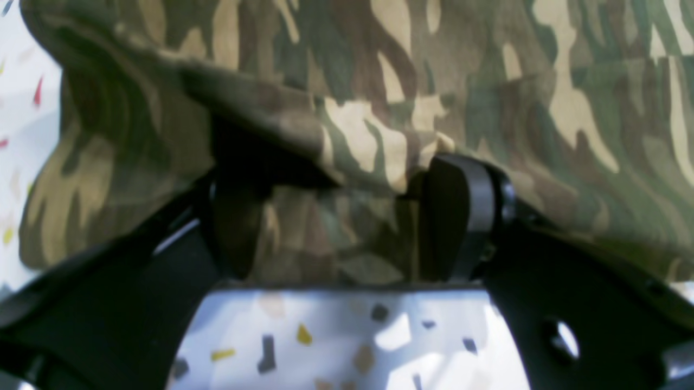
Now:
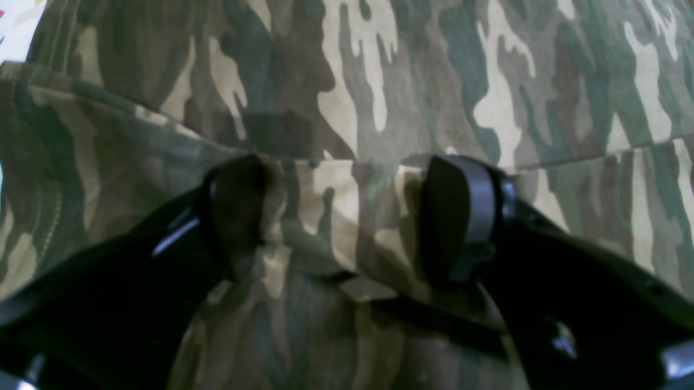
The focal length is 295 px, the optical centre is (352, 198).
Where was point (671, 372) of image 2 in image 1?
on the gripper
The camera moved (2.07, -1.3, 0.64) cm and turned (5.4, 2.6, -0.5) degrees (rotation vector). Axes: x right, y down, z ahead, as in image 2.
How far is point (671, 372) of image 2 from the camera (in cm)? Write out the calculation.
Same point in image 1: it moves with the camera, so can't triangulate
Depth ≈ 4.2 cm
